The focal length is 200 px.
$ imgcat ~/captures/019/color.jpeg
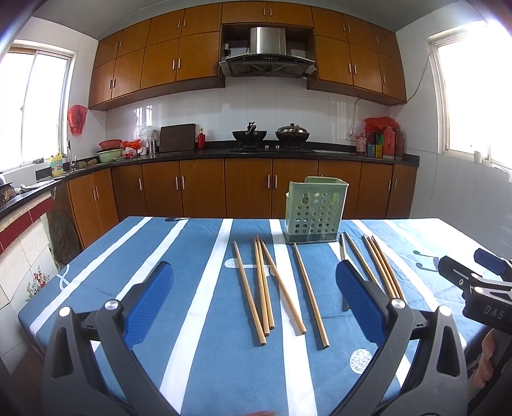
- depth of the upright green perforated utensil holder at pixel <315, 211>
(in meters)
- 0.41 m
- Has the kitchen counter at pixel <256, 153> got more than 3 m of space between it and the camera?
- nope
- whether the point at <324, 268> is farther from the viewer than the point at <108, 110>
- nope
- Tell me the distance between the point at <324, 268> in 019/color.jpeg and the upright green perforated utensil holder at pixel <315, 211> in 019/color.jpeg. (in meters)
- 0.13 m
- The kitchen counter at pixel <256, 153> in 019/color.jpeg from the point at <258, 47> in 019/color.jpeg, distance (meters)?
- 1.08 m
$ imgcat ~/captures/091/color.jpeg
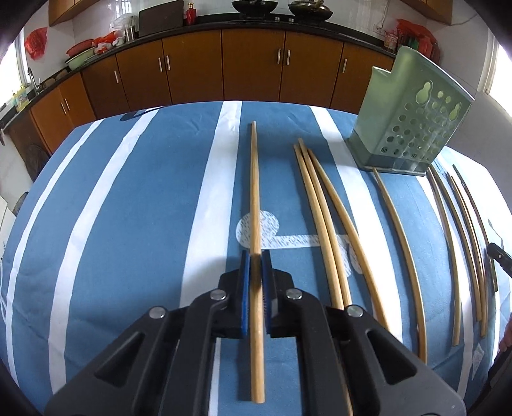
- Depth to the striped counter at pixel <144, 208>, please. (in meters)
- 0.15 m
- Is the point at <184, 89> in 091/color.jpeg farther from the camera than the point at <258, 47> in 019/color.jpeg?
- nope
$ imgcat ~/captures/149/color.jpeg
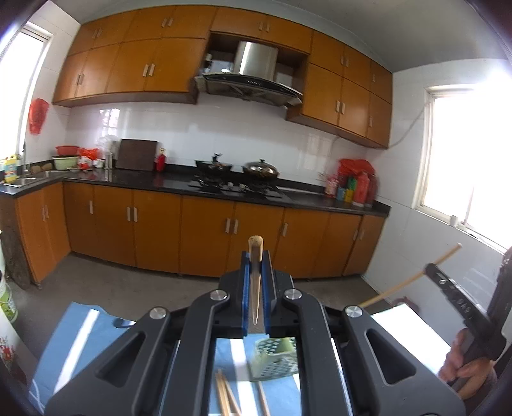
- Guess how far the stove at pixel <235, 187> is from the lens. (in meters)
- 1.51 m
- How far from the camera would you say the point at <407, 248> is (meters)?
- 1.39 m
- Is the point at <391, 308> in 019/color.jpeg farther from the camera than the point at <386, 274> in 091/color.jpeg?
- nope
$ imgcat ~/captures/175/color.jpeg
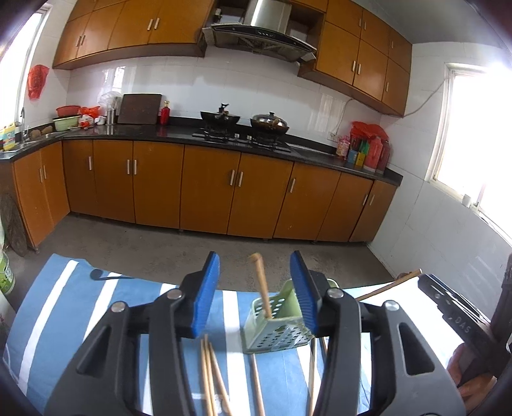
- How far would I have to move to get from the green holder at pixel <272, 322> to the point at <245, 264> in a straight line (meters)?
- 1.18 m
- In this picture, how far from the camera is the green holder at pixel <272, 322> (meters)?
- 0.21 m
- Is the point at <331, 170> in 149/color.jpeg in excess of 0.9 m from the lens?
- yep
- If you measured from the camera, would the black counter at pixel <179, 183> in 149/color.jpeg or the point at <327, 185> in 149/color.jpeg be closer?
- the black counter at pixel <179, 183> in 149/color.jpeg
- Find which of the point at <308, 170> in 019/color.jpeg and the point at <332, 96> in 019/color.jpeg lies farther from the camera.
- the point at <332, 96> in 019/color.jpeg
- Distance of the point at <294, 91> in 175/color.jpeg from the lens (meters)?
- 1.58 m
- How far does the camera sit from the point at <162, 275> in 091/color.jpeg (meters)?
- 0.12 m
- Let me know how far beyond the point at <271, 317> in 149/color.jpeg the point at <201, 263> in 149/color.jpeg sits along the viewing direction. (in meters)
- 1.38 m
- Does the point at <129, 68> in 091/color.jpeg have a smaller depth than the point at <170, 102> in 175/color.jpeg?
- yep
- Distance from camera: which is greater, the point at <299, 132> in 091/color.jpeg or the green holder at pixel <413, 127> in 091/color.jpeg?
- the point at <299, 132> in 091/color.jpeg
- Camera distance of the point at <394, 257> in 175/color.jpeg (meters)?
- 1.52 m
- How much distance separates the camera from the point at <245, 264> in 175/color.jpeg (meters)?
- 1.36 m
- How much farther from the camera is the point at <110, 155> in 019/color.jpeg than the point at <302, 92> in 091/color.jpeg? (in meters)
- 0.54 m
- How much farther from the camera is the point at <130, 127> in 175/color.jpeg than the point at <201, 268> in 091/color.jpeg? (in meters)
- 1.12 m
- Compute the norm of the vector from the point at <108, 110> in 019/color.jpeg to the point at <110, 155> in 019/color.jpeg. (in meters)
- 0.76 m
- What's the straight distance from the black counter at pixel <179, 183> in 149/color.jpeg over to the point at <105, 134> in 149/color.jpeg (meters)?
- 1.13 m
